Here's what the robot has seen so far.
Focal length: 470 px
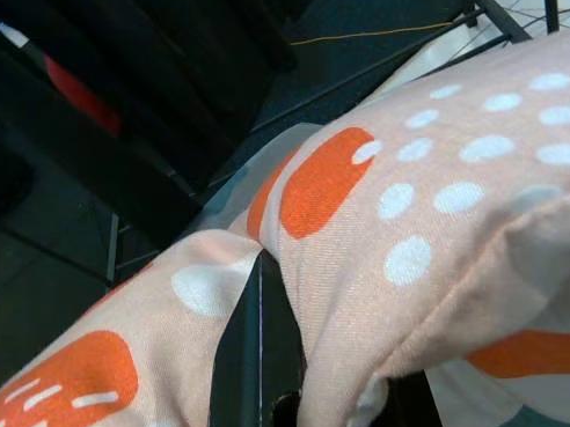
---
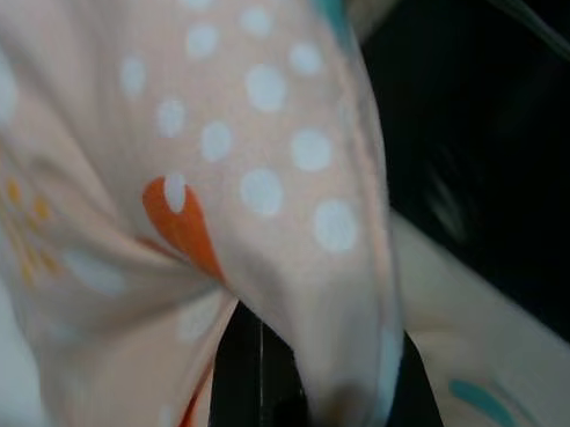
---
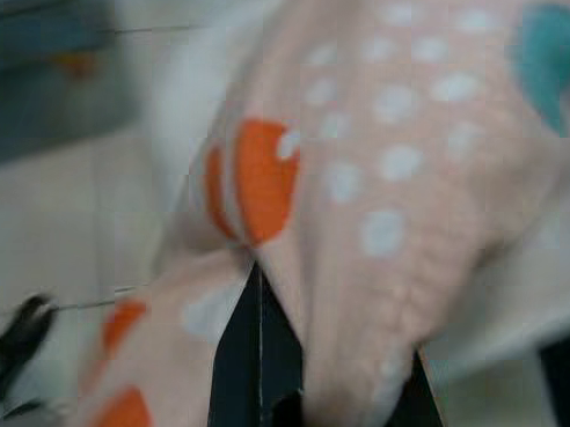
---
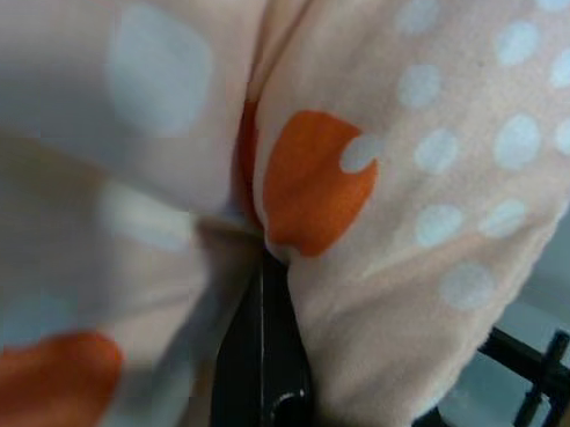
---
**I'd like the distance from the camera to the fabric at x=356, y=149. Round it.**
7 cm

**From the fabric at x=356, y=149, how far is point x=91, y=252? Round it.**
5 cm

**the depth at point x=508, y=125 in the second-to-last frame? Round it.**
7 cm

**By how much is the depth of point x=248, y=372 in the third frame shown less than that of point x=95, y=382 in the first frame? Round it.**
3 cm

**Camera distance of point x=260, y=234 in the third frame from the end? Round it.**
6 cm

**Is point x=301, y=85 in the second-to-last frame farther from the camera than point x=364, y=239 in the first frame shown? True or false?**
true

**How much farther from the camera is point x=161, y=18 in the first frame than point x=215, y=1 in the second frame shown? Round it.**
52 cm

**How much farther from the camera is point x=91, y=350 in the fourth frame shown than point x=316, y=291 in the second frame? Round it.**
2 cm

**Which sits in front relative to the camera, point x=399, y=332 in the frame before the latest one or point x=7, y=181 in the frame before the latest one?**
point x=399, y=332 in the frame before the latest one

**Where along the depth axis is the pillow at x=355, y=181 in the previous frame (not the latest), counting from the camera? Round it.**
7 cm

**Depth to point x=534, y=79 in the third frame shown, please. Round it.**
7 cm

